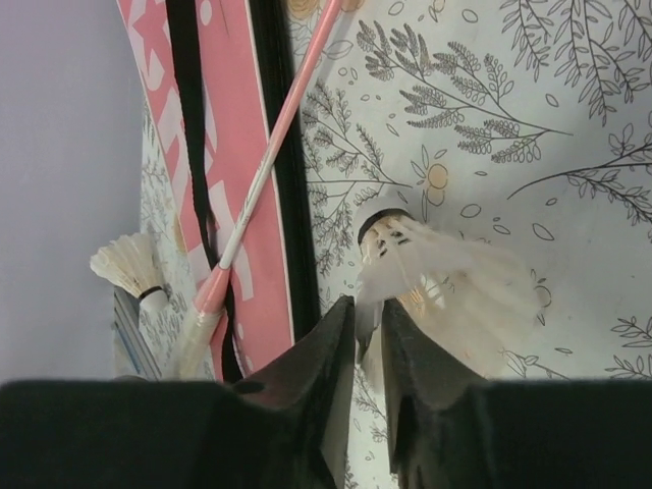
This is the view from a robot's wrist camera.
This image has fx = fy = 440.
<question>How far is the spot at (650, 144) from where the picture was taken? A rough figure will do. Reply in plain English.</question>
<answer>Roughly 12 cm.</answer>
<question>How far is the spot at (296, 78) from me, looking through this camera? A rough figure will do. Reply in plain English.</question>
<answer>Estimated at 22 cm.</answer>
<question>The spot at (582, 37) — depth? A rough figure will do. Reply in plain English.</question>
<answer>I'd say 13 cm.</answer>
<question>Which sits further from the lens, the spot at (440, 333) or the spot at (319, 122)? Reply in plain English.</question>
<answer>I'd go with the spot at (319, 122).</answer>
